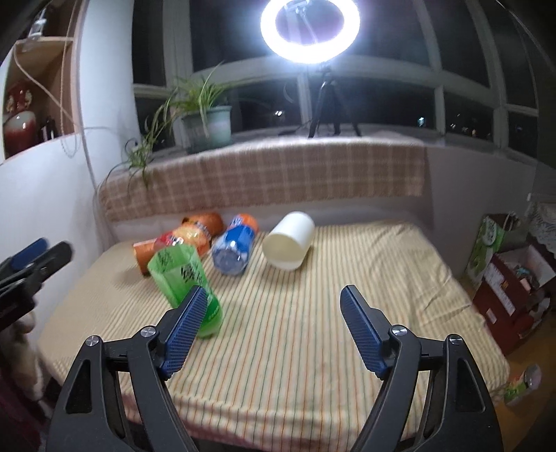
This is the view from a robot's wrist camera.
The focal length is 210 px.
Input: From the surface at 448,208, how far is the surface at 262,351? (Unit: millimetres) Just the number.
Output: 576
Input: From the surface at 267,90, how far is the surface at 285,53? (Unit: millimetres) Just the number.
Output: 672
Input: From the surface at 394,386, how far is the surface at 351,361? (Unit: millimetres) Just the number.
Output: 192
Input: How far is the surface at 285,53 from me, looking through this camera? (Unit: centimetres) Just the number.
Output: 40.6
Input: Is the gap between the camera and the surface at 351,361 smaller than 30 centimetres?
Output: Yes.
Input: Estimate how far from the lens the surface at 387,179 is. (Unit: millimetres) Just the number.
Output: 425
